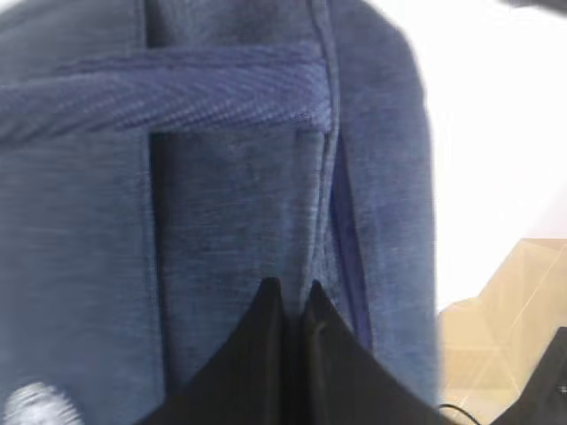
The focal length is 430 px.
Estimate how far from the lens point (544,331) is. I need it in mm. That's 1958 millimetres.
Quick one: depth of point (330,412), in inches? About 2.5 inches from the camera.
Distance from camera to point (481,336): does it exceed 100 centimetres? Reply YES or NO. YES
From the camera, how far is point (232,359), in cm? The camera is 7.9 centimetres from point (232,359).
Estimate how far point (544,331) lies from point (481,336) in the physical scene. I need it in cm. roughly 47.3 centimetres
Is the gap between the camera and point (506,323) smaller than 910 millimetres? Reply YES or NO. NO
